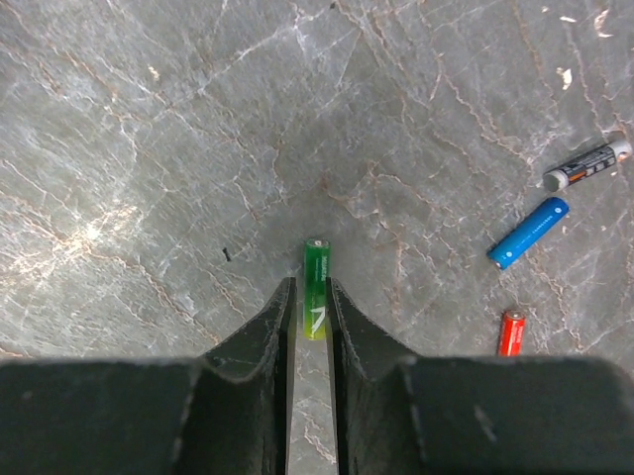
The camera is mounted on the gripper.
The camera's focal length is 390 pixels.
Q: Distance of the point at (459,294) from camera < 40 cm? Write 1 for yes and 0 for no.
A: 1
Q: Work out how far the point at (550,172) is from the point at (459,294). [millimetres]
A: Roughly 71 mm in a straight line.
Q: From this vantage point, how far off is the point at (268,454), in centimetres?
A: Its depth is about 7.1 cm.
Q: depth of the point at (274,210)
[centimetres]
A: The point at (274,210) sits about 14.7 cm away.
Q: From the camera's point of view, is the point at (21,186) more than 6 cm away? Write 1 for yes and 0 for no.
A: 1
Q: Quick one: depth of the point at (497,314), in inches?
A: Its depth is about 8.1 in.
